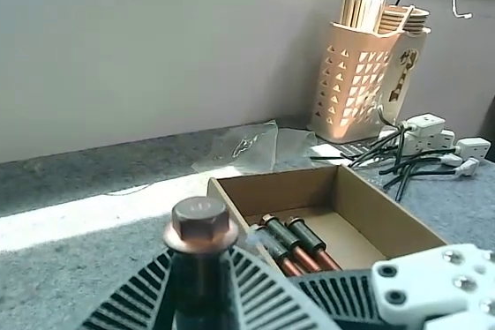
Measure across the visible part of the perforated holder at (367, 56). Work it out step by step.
Physical size ~ 16.2 cm
Edges: (341, 142), (363, 32)
Size in the image = sqrt((363 - 341)**2 + (142 - 32)**2) = 112 px
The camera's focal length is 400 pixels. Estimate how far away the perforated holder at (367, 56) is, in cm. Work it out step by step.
Depth = focal length * physical size / size in the image = 400 * 16.2 / 112 = 57.9 cm
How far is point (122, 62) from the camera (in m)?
0.49
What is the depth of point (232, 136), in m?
0.55
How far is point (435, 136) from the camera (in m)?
0.60
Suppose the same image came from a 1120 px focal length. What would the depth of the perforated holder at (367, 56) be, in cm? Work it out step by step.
Depth = focal length * physical size / size in the image = 1120 * 16.2 / 112 = 162.0 cm
